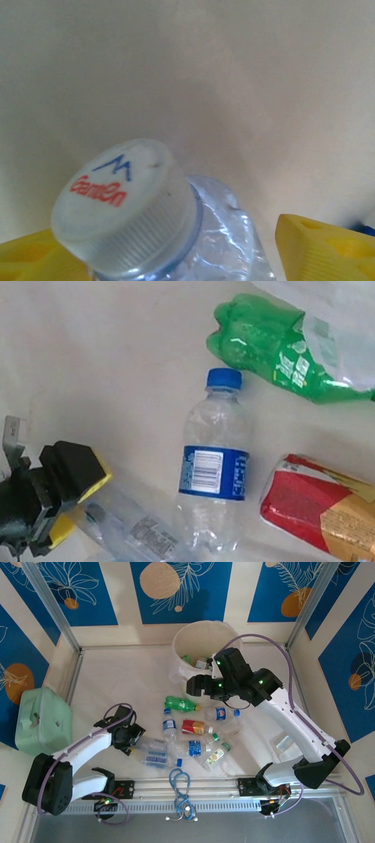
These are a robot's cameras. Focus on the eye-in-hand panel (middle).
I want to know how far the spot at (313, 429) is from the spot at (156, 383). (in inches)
6.5 in
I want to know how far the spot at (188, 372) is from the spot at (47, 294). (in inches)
9.5 in
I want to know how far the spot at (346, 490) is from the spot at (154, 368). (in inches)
9.1 in
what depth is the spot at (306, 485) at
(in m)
0.318 m
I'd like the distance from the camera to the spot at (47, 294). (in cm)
54.8 cm
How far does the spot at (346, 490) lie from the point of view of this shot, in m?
0.309 m
